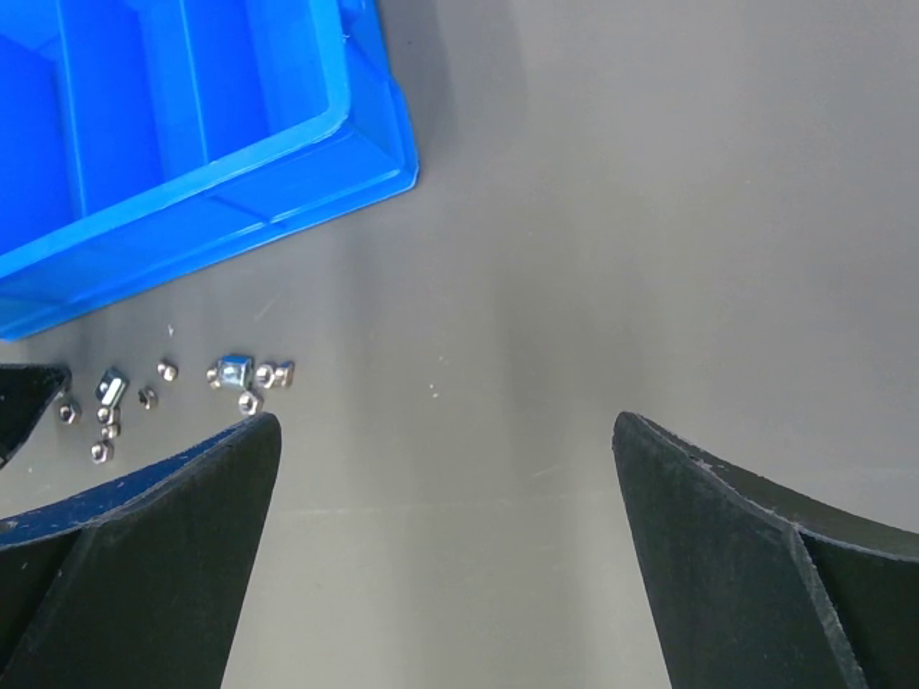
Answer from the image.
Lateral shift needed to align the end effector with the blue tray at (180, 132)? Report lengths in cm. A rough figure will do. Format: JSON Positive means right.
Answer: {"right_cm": -17}
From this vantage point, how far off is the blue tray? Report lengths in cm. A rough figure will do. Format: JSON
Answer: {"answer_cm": 35}
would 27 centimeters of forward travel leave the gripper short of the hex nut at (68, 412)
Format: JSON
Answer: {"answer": false}
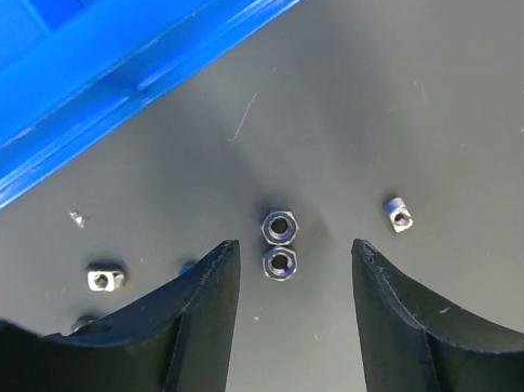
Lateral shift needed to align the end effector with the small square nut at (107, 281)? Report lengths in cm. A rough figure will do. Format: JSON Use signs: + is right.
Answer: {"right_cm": -7}
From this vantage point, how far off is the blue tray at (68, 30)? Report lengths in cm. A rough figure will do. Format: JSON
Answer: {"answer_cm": 7}
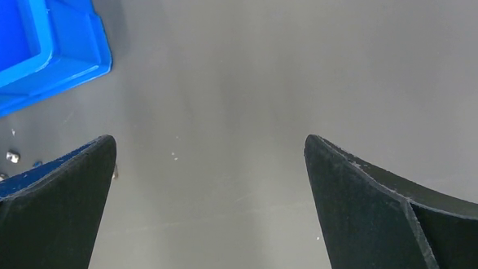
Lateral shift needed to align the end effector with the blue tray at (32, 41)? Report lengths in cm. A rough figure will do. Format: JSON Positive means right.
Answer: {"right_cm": -18}
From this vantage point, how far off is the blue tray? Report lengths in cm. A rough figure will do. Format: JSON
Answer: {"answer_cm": 32}
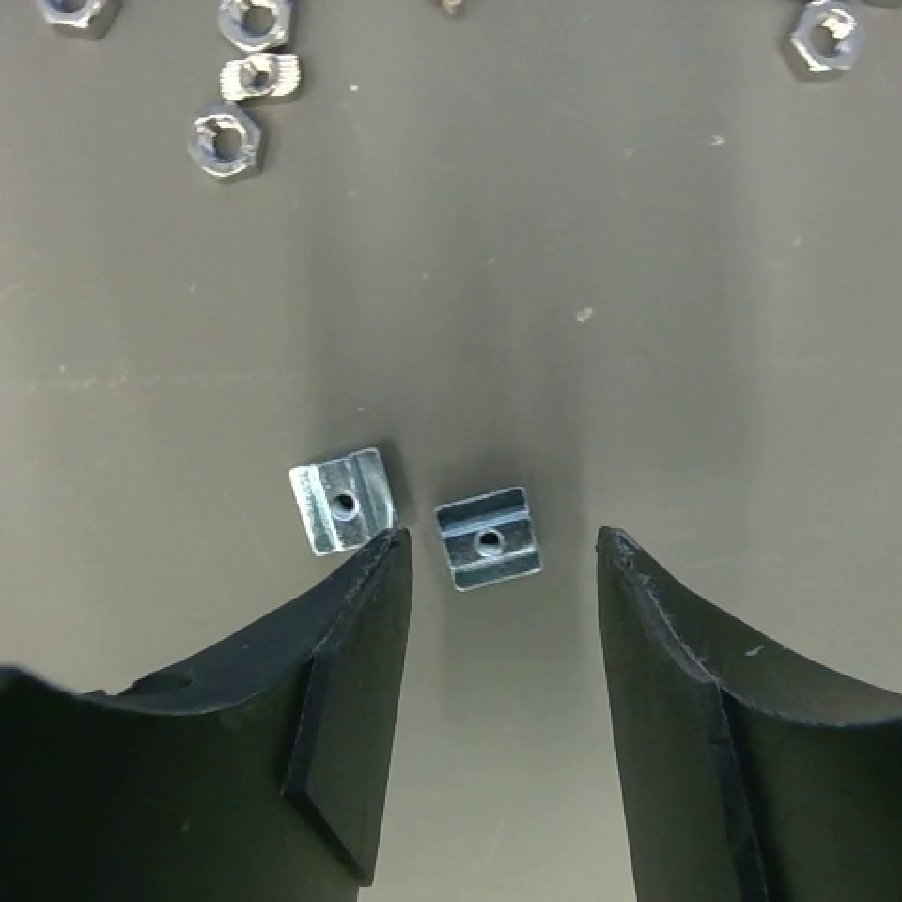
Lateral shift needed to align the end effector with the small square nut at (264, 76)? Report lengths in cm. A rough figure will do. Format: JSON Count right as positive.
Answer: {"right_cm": -5}
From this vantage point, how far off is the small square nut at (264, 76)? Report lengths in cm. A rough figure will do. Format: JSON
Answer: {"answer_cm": 15}
